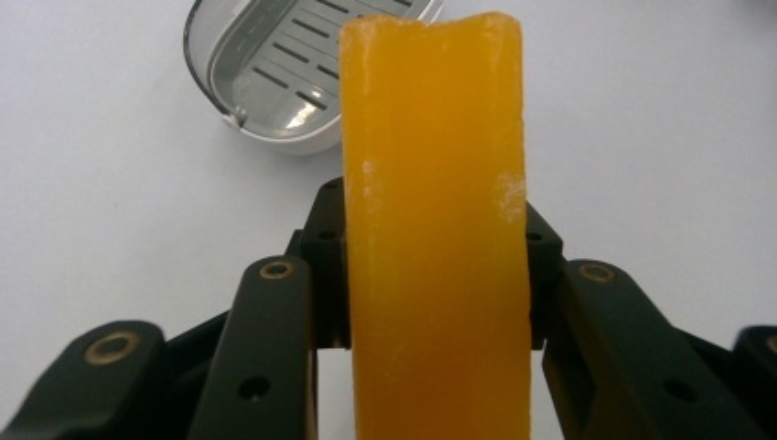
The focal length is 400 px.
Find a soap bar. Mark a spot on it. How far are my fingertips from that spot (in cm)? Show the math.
Where the fingertips would meet: at (406, 202), depth ≈ 10.8 cm
Soap bar: at (429, 76), depth ≈ 7.3 cm
Forward = object depth − fingertip depth = 7.3 − 10.8 = -3.5 cm
Right of the fingertips ≈ 0.3 cm
Down from the fingertips ≈ -2.2 cm
Distance = √(forward² + right² + down²) = √((-3.5)² + 0.3² + (-2.2)²) = 4.1 cm
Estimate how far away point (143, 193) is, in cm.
22.1
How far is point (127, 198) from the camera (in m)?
0.22
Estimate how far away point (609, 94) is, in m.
0.23
